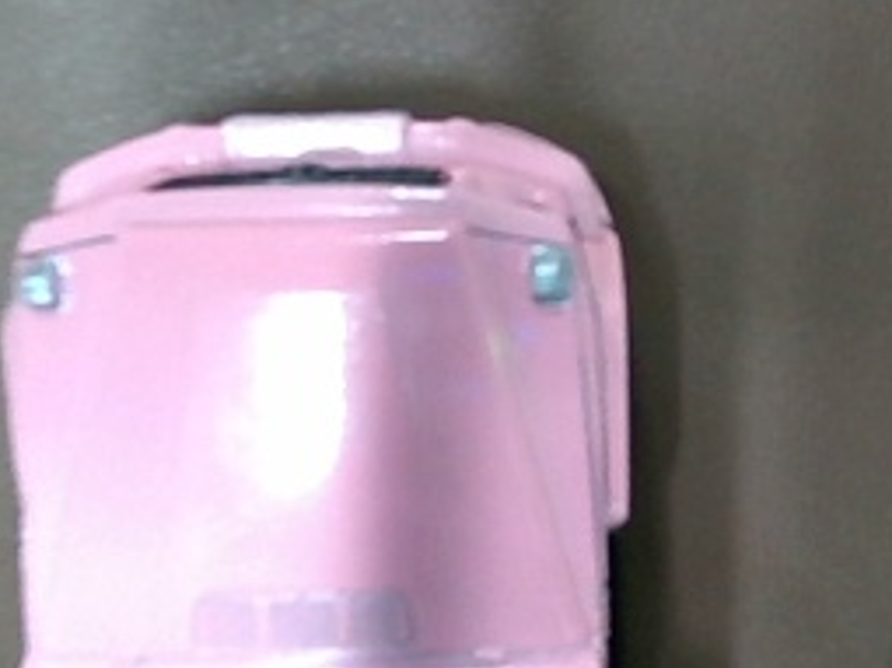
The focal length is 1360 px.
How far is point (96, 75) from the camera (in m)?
0.128
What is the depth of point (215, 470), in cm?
11.0
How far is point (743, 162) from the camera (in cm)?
13.0
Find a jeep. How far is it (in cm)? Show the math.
Location: (313, 498)
Edge pixels: (22, 601), (606, 601)
Span in pixels = 606 − 22 = 584 px
Actual span ≈ 4.9 cm
Depth = focal length × actual span / span in pixels = 1360 × 4.9 / 584 = 11.4 cm
